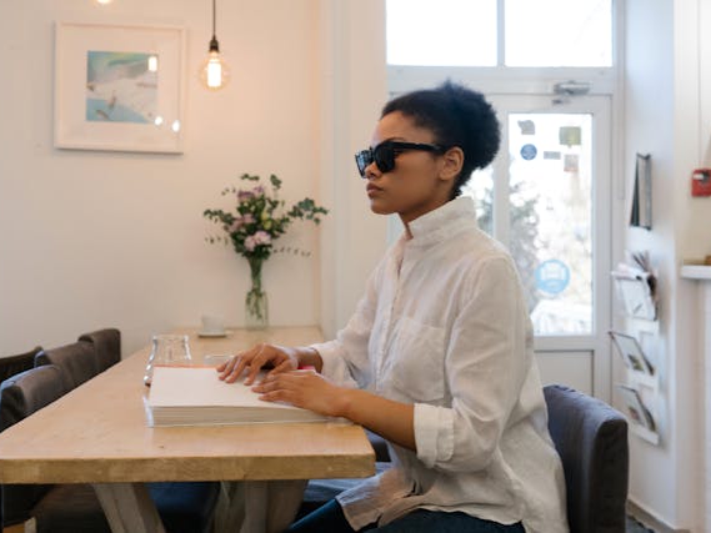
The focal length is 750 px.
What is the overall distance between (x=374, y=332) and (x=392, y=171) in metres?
0.33

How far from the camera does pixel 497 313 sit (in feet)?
3.92

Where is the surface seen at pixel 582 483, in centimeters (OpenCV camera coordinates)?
(38, 36, 127)

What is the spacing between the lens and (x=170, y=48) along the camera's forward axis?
10.4ft

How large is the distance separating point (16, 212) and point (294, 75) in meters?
1.31

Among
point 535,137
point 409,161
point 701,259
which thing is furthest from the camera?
point 535,137

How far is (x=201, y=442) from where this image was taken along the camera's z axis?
3.48ft

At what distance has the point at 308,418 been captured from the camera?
1194 millimetres

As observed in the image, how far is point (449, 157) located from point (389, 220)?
76.8 inches

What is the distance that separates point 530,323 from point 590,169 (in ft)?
7.87

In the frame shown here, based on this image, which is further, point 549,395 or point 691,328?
point 691,328

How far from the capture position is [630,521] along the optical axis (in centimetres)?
319

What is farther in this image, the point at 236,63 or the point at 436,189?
the point at 236,63

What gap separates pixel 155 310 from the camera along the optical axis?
3190mm

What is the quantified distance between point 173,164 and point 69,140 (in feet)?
1.42

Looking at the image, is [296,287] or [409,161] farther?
[296,287]

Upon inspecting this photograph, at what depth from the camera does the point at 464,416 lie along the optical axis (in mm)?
1154

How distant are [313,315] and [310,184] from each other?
0.58 meters

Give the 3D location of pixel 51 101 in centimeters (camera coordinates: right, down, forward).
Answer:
(-128, -69, 313)

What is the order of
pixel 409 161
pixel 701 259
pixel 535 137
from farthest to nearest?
pixel 535 137 > pixel 701 259 > pixel 409 161

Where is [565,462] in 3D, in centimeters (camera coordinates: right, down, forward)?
(38, 36, 137)

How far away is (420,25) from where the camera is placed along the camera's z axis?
3409mm

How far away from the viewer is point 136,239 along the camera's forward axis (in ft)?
10.5
